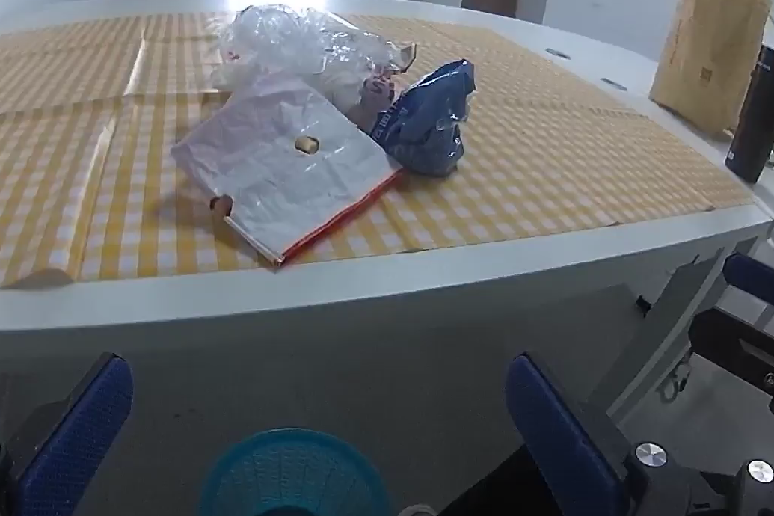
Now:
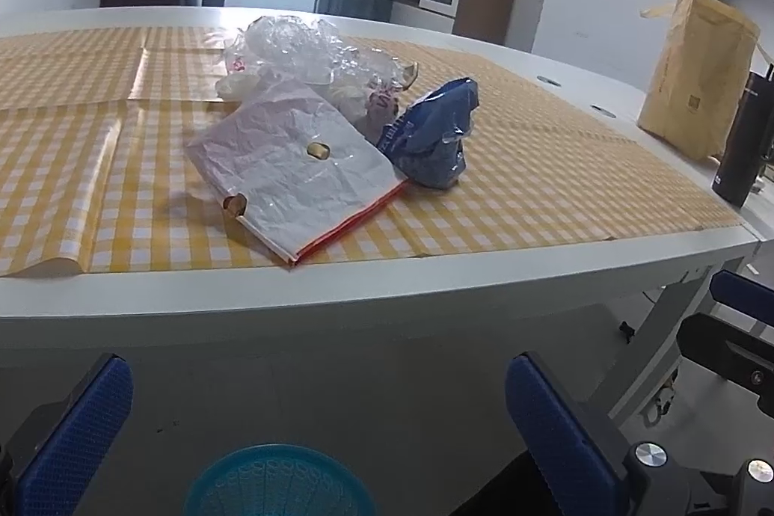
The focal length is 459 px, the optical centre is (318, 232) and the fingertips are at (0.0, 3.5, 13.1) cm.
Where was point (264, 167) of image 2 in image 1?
[251, 164]
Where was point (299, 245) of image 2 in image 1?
[285, 245]
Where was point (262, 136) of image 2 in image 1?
[249, 133]
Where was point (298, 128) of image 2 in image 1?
[286, 122]
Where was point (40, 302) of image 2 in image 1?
[32, 313]
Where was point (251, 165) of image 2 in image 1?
[238, 163]
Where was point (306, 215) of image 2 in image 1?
[294, 213]
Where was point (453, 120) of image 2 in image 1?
[447, 106]
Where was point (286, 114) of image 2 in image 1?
[273, 108]
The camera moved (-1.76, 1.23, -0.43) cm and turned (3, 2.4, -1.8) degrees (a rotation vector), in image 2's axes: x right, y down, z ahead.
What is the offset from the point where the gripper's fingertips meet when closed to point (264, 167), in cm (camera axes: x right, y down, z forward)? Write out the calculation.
Same point in image 1: (251, 164)
Lens distortion: small
Without the rotation = (251, 164) rotated by (-3, -2.4, 1.8) degrees = (234, 186)
Shift in x = 234 - 264 = -30 px
Pixels from centre = 234 - 318 = -84 px
Depth = (focal length * move right - pixels from centre * move ahead) / shift = (459 * (-1.76) - (-84) * (-0.43)) / (-30) = (-807.84 - 36.12) / (-30) = -843.96 / (-30) = 28.1 cm
Right of the camera = (x - centre x) * depth / focal length = (264 - 318) * 28.1 / 459 = -3.3 cm
Down from the camera = (y - centre y) * depth / focal length = (167 - 232) * 28.1 / 459 = -4.0 cm
From the fingertips = (right, down, depth) - fingertips = (-3.3, -4.0, 28.1) - (0.0, 3.5, 13.1) = (-3.3, -7.5, 15.0) cm
Would the fingertips close on that exact spot? no
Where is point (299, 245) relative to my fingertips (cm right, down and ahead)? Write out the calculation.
Same point in image 1: (285, 245)
Lens distortion: small
Without the rotation = (285, 245) rotated by (-3, -2.4, 1.8) degrees = (265, 268)
Shift in x = 265 - 299 = -34 px
Pixels from centre = 265 - 318 = -53 px
Depth = (focal length * move right - pixels from centre * move ahead) / shift = (459 * (-1.76) - (-53) * (-0.43)) / (-34) = (-807.84 - 22.79) / (-34) = -830.63 / (-34) = 24.4 cm
Right of the camera = (x - centre x) * depth / focal length = (299 - 318) * 24.4 / 459 = -1.0 cm
Down from the camera = (y - centre y) * depth / focal length = (245 - 232) * 24.4 / 459 = 0.7 cm
From the fingertips = (right, down, depth) - fingertips = (-1.0, 0.7, 24.4) - (0.0, 3.5, 13.1) = (-1.0, -2.8, 11.3) cm
Would the fingertips close on that exact spot? no
